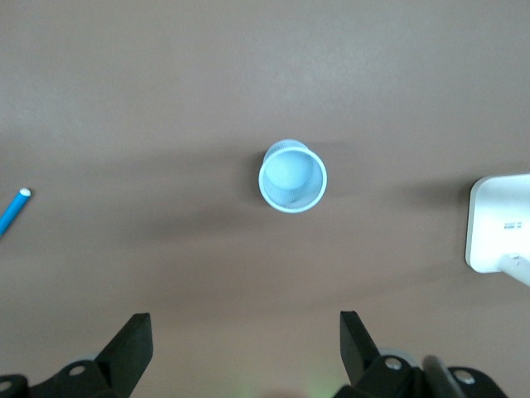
[request] Where does the pale blue cup sit laterally compared with the fingertips? Report lengths in centimetres. Use signs: + is right.
[reply] 5.7
[request] Along the gripper's pointing direction, would the pale blue cup lie beyond a 60 centimetres advance?
[reply] No
